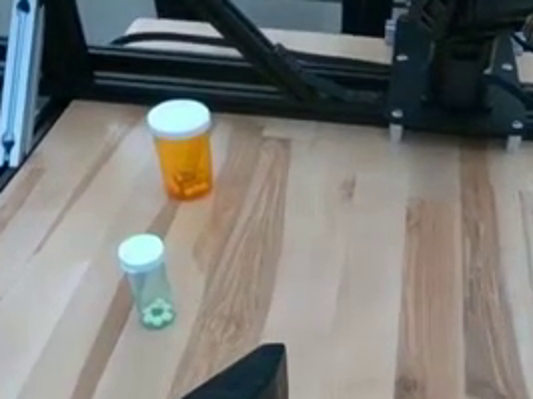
Which thirds line would the small orange bottle at [181, 123] have to cross the centre of the frame to reach: left or right?
a: left
b: right

b

For the longest reach from an image edge to the small orange bottle at [181, 123], should the arm enter from the right or left edge?
a: left
b: right

b

